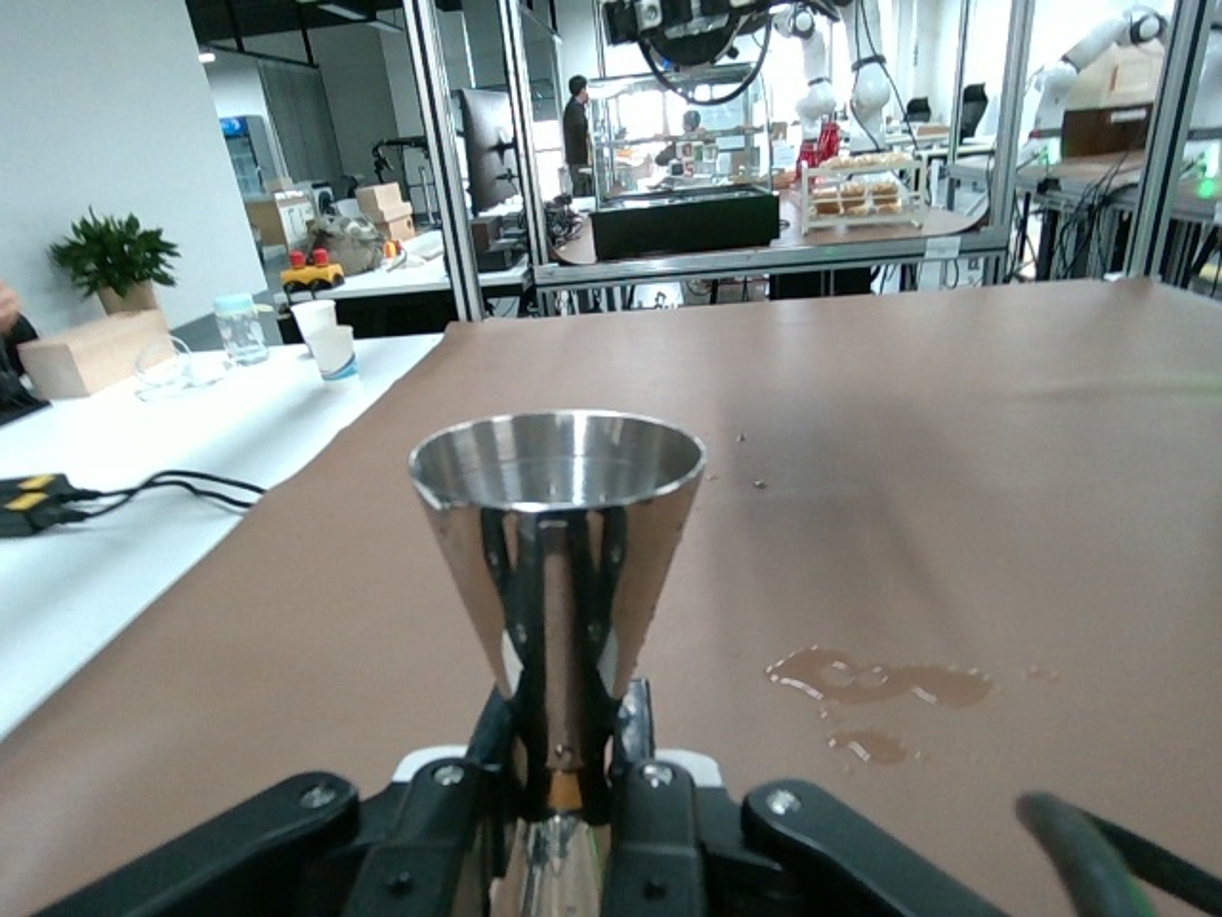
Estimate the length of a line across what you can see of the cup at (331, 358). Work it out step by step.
Real size ≈ 8.4 cm
Edge pixels: (328, 328), (335, 383)
Apparent size = √((335 − 328)² + (383 − 328)²) = 55 px
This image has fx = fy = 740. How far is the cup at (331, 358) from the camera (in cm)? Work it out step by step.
Distance from the camera = focal length × real size ÷ apparent size = 740 × 8.4 ÷ 55 = 113.0 cm
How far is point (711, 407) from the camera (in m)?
0.864
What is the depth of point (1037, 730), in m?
0.382
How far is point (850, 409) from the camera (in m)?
0.815
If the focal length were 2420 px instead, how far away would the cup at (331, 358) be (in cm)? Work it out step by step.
Distance from the camera = focal length × real size ÷ apparent size = 2420 × 8.4 ÷ 55 = 369.6 cm
